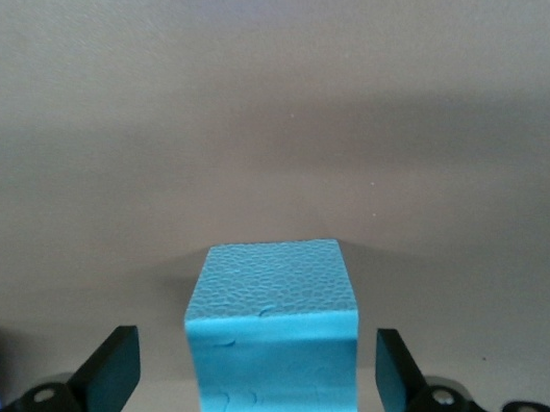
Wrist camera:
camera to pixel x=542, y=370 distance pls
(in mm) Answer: 212 millimeters.
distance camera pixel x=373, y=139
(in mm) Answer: 173 millimeters.
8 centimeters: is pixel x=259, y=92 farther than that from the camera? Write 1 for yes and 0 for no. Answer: 1
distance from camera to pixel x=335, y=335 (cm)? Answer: 14 centimeters.
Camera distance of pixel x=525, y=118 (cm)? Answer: 17 centimeters.
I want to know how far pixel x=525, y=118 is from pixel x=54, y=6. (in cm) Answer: 20 centimeters.
